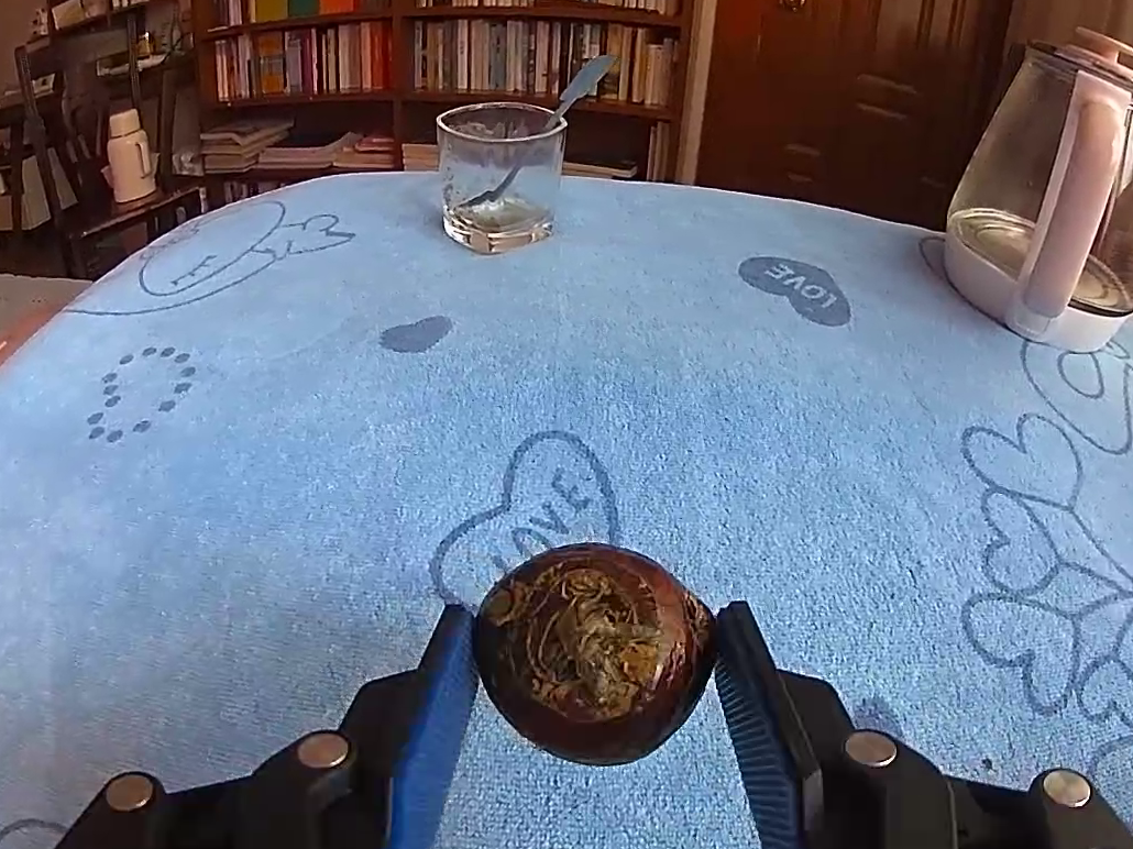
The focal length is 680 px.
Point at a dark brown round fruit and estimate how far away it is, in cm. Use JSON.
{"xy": [593, 647], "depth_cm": 10.7}
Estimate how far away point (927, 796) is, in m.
0.065
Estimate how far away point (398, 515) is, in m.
0.218
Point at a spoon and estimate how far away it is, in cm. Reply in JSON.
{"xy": [600, 66], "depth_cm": 31.0}
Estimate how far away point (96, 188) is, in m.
1.498
